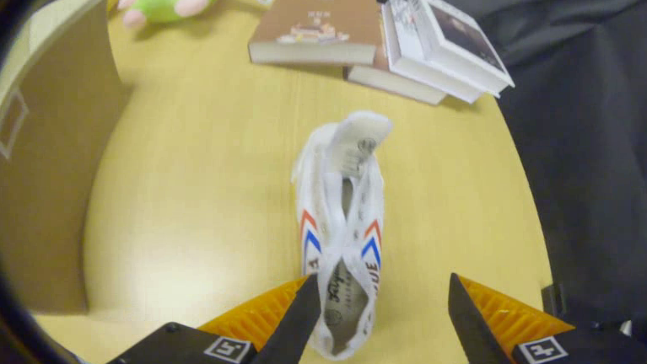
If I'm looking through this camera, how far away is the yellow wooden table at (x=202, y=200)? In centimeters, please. 26.1 cm or so.
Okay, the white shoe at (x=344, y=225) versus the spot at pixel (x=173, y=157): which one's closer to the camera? Looks like the white shoe at (x=344, y=225).
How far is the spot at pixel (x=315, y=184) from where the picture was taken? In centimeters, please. Somewhere near 23.4 cm.
